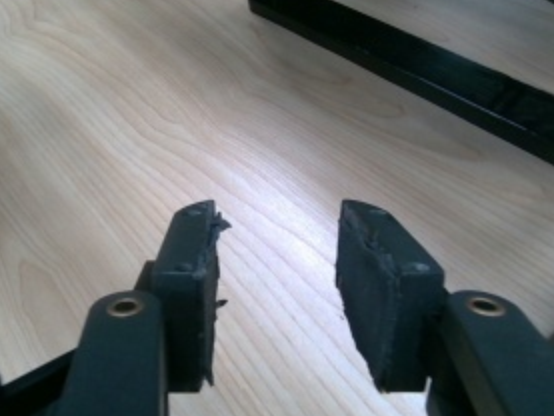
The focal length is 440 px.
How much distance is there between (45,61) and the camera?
0.350 m

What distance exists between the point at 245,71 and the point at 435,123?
0.425ft

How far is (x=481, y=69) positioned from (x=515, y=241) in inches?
3.95

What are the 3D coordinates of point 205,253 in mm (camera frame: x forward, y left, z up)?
(81, 14, -8)

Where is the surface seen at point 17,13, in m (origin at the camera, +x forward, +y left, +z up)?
(0.398, 0.249, 0.187)

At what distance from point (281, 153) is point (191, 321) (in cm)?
19.3

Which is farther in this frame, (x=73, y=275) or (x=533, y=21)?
(x=533, y=21)

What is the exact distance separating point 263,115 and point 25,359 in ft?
0.643

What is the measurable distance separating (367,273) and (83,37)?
0.362 m

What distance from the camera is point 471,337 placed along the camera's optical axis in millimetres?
65

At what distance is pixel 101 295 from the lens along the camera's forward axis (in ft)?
0.761

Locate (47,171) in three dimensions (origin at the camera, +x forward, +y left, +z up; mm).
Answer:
(287, 158, 26)

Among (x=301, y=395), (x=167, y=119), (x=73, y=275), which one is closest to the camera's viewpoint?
(x=301, y=395)

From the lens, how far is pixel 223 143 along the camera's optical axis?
0.890 feet

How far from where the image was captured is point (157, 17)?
35.1 cm

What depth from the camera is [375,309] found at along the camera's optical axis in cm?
8.4

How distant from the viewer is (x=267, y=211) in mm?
241

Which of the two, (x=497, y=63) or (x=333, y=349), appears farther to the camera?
(x=497, y=63)

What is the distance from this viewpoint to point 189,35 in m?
0.332

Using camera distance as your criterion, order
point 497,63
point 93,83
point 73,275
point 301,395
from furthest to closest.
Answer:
point 93,83, point 497,63, point 73,275, point 301,395

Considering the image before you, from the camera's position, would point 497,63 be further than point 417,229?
Yes

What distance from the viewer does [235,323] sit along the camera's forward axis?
212 millimetres

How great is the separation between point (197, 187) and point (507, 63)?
0.195 m
